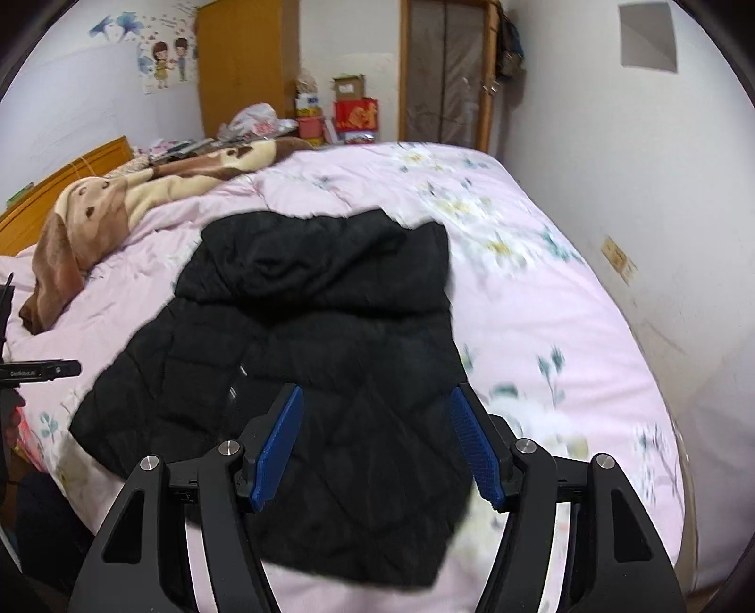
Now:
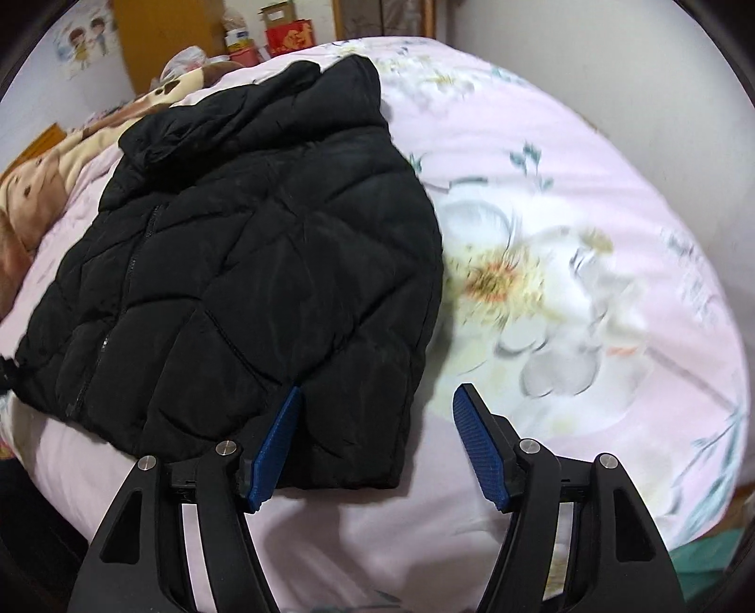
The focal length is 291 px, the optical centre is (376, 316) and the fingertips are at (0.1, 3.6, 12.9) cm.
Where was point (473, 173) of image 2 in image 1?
[509, 379]
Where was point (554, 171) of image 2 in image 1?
[570, 378]
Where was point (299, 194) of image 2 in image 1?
[385, 394]
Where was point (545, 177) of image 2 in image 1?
[559, 389]
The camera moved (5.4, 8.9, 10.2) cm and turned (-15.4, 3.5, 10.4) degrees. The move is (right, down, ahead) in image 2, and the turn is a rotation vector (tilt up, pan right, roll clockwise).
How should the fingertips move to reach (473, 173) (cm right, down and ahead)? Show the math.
Same point in image 1: (509, 379)
Lens distortion: too large to triangulate
Estimated depth ≈ 22.5 cm
Right of the camera ≈ 8.6 cm
Down from the camera ≈ -12.7 cm
From the fingertips = (right, down, depth) − fingertips = (8.6, -12.7, 22.5) − (0.1, 3.6, 12.9) = (8.5, -16.3, 9.6) cm
Would closing now pinch that exact spot? no
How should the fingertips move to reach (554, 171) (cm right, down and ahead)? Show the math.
Same point in image 1: (570, 378)
Lens distortion: too large to triangulate
Estimated depth ≈ 20.7 cm
Right of the camera ≈ 16.5 cm
Down from the camera ≈ -13.4 cm
From the fingertips = (right, down, depth) − fingertips = (16.5, -13.4, 20.7) − (0.1, 3.6, 12.9) = (16.4, -17.0, 7.8) cm
Would closing now pinch that exact spot? no
